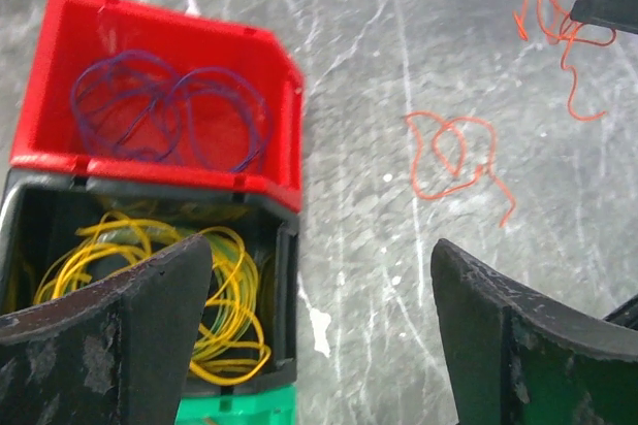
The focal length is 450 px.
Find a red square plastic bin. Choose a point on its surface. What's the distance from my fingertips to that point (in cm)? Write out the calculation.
Where the fingertips would meet: at (319, 244), depth ≈ 14.9 cm
Red square plastic bin: at (99, 26), depth ≈ 29.0 cm
Forward = object depth − fingertip depth = 29.0 − 14.9 = 14.1 cm
Right of the fingertips ≈ -15.0 cm
Down from the fingertips ≈ -12.6 cm
Distance = √(forward² + right² + down²) = √(14.1² + (-15.0)² + (-12.6)²) = 24.1 cm
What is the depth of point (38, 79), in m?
0.252
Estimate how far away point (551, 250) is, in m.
0.477
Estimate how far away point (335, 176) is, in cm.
40.0
